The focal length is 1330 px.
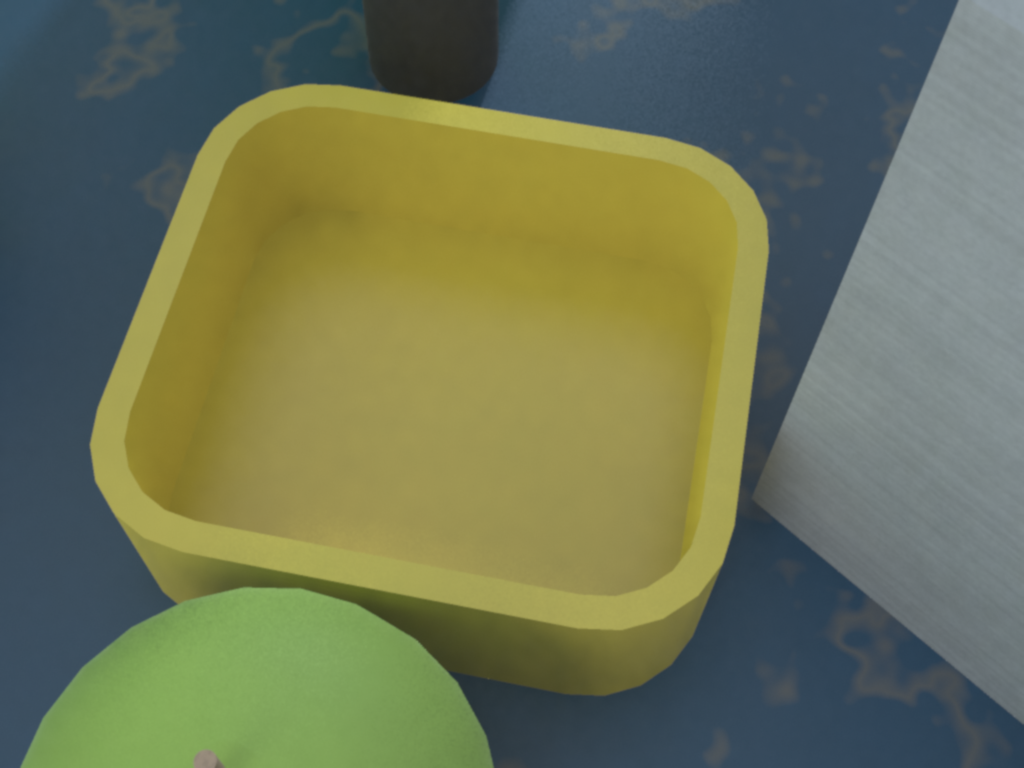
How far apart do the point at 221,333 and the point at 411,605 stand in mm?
74

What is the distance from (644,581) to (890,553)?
0.04 metres

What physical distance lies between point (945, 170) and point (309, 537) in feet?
0.41

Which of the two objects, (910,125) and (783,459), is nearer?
(910,125)

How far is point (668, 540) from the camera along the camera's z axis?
0.23 metres

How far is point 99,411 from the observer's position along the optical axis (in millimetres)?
203

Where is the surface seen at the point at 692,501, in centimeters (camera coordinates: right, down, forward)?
(3.0, 1.9, 22.0)

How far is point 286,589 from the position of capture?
18.1 centimetres

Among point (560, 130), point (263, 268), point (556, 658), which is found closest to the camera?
point (556, 658)

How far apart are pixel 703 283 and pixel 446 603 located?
0.291 ft

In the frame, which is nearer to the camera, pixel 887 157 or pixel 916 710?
pixel 916 710

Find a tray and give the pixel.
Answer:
[446,379]

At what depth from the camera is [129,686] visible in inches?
6.34

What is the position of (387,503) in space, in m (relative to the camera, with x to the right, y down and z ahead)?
(-0.021, 0.021, 0.229)

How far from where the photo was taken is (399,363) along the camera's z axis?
243 mm

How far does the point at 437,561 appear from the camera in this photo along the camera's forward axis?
224 mm

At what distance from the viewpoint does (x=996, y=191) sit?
0.14 metres

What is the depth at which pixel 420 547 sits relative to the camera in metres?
0.23
